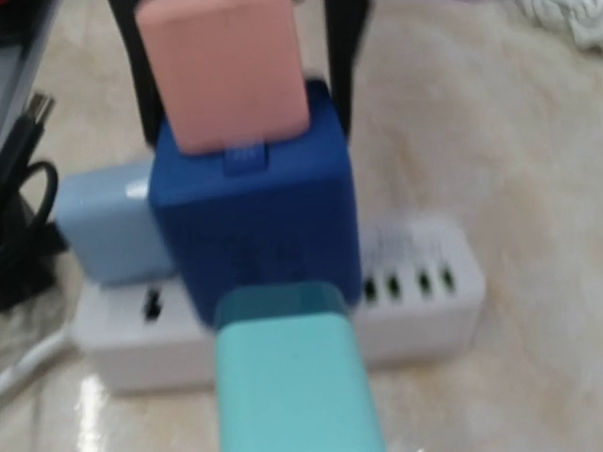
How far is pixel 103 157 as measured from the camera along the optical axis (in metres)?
0.288

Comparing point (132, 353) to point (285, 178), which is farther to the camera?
point (132, 353)

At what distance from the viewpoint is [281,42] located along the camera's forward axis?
0.129 metres

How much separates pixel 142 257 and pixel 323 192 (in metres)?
0.077

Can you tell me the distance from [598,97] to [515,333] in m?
0.221

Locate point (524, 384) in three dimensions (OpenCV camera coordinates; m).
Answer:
(0.096, 0.068, 0.205)

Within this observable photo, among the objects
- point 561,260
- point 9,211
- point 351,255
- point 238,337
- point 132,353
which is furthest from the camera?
point 561,260

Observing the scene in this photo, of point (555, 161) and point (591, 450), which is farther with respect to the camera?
point (555, 161)

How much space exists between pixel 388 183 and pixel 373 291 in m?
0.102

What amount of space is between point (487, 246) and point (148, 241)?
167 mm

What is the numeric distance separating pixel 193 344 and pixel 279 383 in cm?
10.4

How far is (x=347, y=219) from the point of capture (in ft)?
0.481

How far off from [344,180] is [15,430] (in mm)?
169

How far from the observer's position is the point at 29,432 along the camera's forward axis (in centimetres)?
18.6

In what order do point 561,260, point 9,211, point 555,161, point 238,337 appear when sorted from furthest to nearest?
1. point 555,161
2. point 561,260
3. point 9,211
4. point 238,337

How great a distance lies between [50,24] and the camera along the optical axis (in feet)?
1.290

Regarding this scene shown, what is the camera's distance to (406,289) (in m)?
0.187

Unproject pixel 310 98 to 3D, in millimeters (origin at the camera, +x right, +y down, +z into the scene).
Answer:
(3, -41, 164)

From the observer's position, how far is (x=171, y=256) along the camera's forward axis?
0.488 feet

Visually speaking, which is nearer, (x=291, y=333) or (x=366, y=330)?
(x=291, y=333)

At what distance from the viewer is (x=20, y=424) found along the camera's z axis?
0.188 meters

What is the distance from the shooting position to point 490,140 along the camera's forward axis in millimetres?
304

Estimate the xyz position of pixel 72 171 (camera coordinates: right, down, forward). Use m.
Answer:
(-0.132, -0.031, 0.281)
